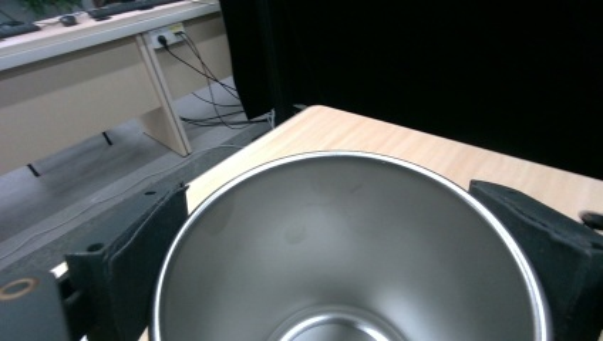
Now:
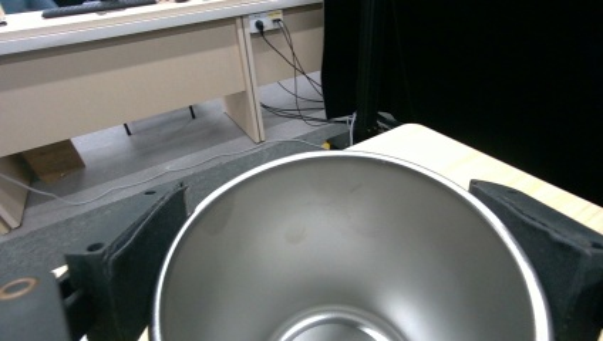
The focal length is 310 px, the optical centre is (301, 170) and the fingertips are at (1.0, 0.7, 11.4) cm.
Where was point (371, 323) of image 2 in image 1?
[270, 188]
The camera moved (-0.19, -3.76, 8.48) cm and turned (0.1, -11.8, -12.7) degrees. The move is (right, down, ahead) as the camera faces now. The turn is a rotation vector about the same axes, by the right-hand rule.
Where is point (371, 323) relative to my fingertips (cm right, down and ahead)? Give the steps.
Same point in image 1: (270, 188)
Lens distortion: small
Without the rotation = (270, 188) rotated by (-0.1, 11.8, 12.7) degrees = (330, 188)
Shift in y = 188 − 323 = -135 px
Pixels from centre = 188 − 170 = 18 px
Depth = (focal length × move down − pixels from centre × move ahead) ÷ shift = (310 × (-3.76) − 18 × 8.48) ÷ (-135) = (-1165.6 − 152.64) ÷ (-135) = -1318.24 ÷ (-135) = 9.8 cm
Right of the camera = (x − centre x) × depth ÷ focal length = (371 − 301) × 9.8 ÷ 310 = 2.2 cm
Down from the camera = (y − centre y) × depth ÷ focal length = (323 − 170) × 9.8 ÷ 310 = 4.8 cm
From the fingertips = (right, down, depth) − fingertips = (2.2, 4.8, 9.8) − (1.0, 0.7, 11.4) = (1.2, 4.1, -1.6) cm
Would the fingertips close on that exact spot? no
